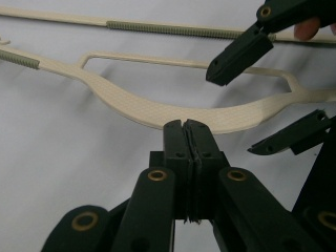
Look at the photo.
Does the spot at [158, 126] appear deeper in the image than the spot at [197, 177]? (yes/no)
Yes
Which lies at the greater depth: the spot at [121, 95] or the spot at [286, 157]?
The spot at [286, 157]
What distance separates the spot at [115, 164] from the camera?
About 16.1 centimeters
